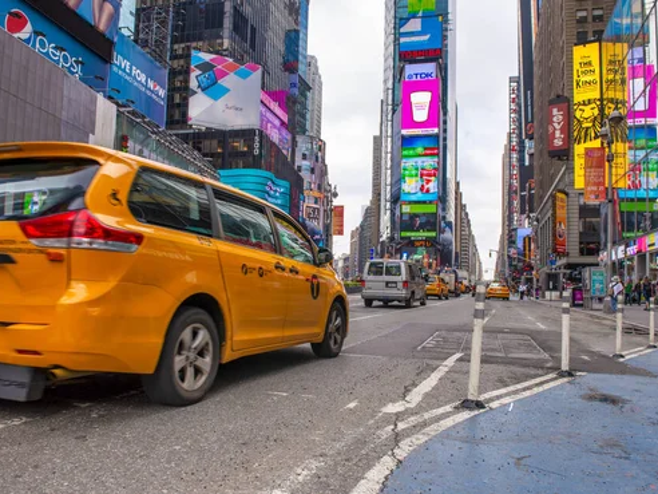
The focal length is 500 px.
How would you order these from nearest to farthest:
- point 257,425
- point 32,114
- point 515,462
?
point 515,462 < point 257,425 < point 32,114

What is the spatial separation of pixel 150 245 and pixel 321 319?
3.14 m

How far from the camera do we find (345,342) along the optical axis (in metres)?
8.66

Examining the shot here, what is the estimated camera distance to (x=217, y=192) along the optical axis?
4.76m

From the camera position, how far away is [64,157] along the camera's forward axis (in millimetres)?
3674

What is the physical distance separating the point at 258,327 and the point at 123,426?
1671 millimetres

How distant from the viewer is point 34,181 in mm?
3614

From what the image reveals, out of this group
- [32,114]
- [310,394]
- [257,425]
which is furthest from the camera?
[32,114]

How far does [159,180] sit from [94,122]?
97.4 ft

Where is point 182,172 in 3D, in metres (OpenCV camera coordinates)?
(-1.25, -0.64, 4.36)

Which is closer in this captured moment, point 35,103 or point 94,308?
point 94,308

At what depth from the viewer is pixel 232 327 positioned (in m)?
4.46

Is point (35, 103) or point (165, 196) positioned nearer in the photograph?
point (165, 196)

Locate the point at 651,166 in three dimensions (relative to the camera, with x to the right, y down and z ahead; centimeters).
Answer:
(1994, -495, 3069)

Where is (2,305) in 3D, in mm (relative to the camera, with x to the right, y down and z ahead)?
(-2158, 389, 3385)

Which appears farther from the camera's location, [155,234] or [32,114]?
[32,114]

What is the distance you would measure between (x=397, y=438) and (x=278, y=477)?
1.04m

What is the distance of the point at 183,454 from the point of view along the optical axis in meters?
2.99

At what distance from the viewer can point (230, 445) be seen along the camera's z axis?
3.19 meters

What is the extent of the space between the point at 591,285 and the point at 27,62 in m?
31.0

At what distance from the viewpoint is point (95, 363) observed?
3.35 meters

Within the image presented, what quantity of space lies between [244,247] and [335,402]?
1.66m

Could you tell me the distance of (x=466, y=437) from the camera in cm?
351
